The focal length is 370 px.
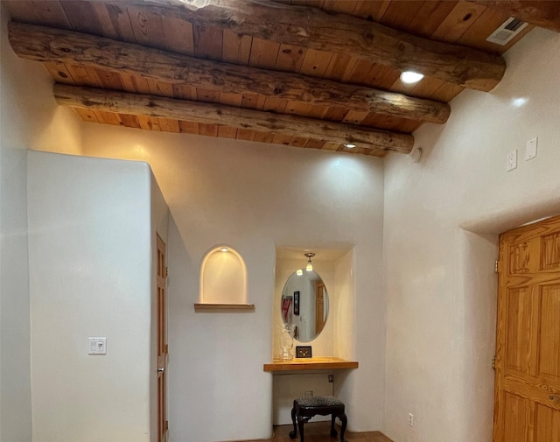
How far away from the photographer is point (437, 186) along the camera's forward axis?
10.0 feet

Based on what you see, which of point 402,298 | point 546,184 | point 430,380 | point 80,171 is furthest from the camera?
point 402,298

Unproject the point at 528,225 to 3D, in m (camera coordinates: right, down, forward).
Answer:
(1.62, 0.03, 2.38)

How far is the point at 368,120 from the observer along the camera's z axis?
3.32 metres

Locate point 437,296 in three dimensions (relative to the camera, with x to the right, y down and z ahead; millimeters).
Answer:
(1276, 611, 2969)

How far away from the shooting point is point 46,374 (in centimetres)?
225

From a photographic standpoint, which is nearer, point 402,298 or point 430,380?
point 430,380

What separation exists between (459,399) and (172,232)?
278 cm

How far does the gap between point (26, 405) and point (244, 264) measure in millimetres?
2014

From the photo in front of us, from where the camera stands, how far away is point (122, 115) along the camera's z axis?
3316 millimetres

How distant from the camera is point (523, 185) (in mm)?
2178

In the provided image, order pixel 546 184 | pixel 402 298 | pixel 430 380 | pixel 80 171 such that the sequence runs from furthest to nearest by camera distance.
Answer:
pixel 402 298 → pixel 430 380 → pixel 80 171 → pixel 546 184

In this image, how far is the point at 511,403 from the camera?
8.09ft

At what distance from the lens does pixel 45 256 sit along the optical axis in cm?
230

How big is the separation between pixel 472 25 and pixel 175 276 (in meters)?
3.03

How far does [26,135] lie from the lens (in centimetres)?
228

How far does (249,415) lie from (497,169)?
9.98ft

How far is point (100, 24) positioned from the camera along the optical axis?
2176mm

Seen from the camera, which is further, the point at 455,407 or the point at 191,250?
the point at 191,250

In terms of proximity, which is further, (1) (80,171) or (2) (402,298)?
(2) (402,298)

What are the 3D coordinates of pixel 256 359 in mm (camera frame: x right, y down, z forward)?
(-228, 1360, 3596)

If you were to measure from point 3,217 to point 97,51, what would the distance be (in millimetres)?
1129

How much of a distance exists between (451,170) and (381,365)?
85.3 inches
